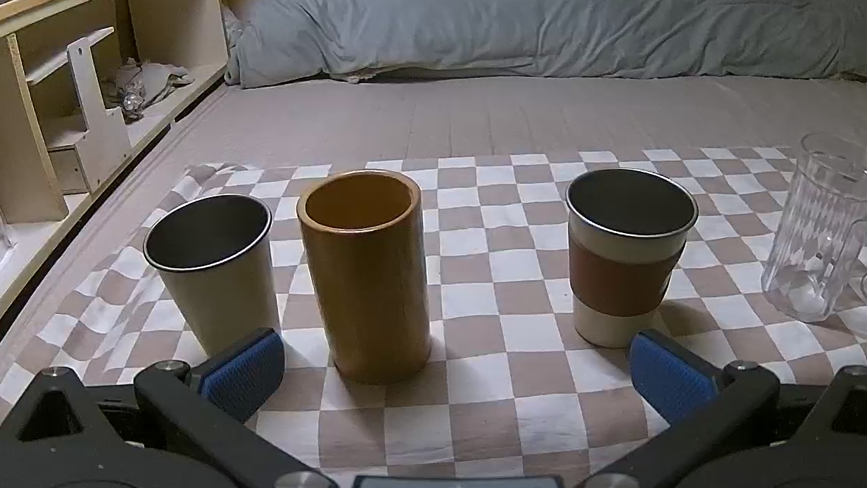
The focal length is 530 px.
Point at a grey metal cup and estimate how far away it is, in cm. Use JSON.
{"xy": [216, 271], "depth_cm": 26.6}
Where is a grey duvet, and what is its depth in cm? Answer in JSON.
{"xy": [571, 0], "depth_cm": 107.6}
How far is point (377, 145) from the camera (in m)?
0.81
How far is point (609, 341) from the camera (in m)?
0.34
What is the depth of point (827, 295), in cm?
32.5
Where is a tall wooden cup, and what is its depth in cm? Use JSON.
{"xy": [365, 274], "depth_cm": 27.5}
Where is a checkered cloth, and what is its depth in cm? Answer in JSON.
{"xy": [501, 303], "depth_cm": 38.4}
